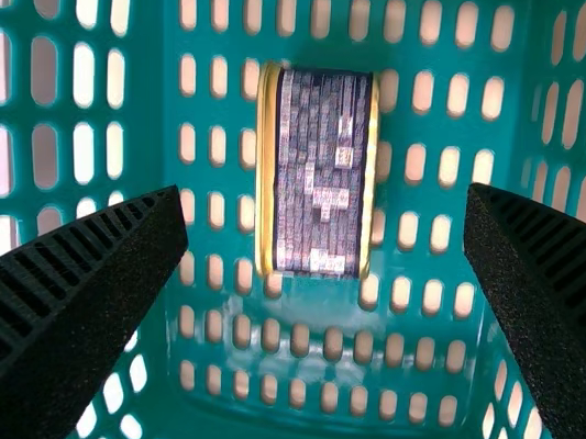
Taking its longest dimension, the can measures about 9.1 cm.
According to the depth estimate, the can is 18.5 cm from the camera.
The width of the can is 5.1 cm.
